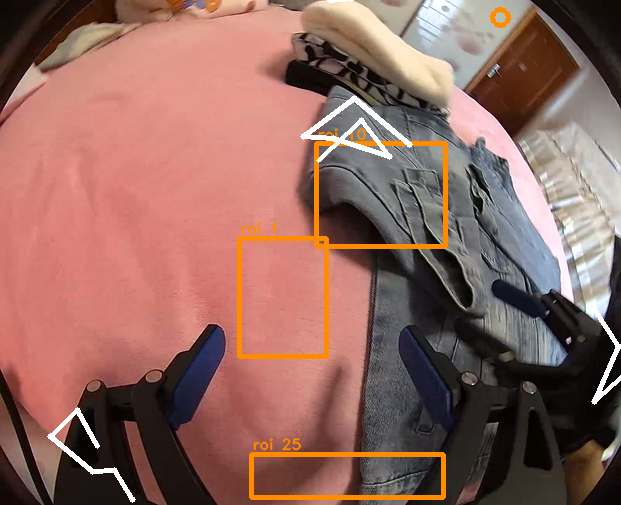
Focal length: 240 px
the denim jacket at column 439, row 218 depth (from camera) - 19.7 centimeters
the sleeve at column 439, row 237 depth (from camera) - 18.3 centimeters
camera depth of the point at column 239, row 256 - 16.3 centimeters
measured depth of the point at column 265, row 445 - 11.8 centimeters
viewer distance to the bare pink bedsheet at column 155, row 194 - 16.0 centimeters
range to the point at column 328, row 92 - 31.8 centimeters
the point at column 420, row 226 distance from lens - 19.1 centimeters
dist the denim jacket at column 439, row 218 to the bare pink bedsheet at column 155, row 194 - 25.0 centimeters
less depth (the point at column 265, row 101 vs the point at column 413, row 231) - the point at column 413, row 231
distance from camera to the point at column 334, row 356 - 15.5 centimeters
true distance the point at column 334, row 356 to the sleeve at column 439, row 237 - 13.1 centimeters
